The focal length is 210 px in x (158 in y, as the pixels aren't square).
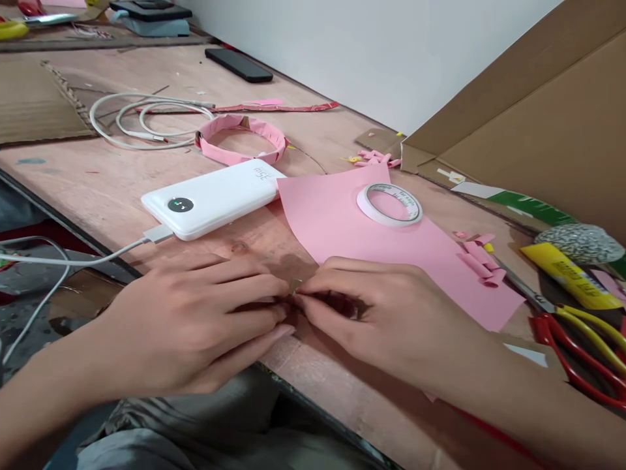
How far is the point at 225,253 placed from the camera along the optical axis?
18.4 centimetres

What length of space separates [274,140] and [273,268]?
254 millimetres

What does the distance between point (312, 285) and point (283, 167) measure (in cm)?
21.9

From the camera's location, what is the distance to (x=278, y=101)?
15.36 inches

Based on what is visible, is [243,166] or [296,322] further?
[243,166]

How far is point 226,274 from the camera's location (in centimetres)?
12.8

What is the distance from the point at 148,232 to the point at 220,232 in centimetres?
6.4

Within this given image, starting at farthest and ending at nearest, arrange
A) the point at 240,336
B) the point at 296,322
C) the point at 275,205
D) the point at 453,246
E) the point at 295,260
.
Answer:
1. the point at 453,246
2. the point at 275,205
3. the point at 295,260
4. the point at 296,322
5. the point at 240,336

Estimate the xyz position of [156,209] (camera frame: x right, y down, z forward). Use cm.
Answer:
(-13.4, -2.9, 15.4)

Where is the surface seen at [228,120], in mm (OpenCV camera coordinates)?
(-120, -217, 274)

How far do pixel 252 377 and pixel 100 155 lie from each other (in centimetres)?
32.3

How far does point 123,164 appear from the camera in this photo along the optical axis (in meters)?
0.189

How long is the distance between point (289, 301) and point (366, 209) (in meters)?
0.188

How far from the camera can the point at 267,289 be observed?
131 mm

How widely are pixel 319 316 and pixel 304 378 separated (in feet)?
0.219

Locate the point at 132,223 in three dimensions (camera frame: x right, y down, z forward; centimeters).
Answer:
(-16.7, -1.4, 16.1)

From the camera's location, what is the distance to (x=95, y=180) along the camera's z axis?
0.552 feet

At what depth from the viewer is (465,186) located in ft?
1.294

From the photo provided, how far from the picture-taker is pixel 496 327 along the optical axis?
271mm

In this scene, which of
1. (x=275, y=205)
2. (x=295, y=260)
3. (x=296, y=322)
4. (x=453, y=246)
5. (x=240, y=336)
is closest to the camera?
(x=240, y=336)

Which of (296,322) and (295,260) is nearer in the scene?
(296,322)

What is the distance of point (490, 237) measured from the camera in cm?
36.6

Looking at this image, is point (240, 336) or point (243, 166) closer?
point (240, 336)
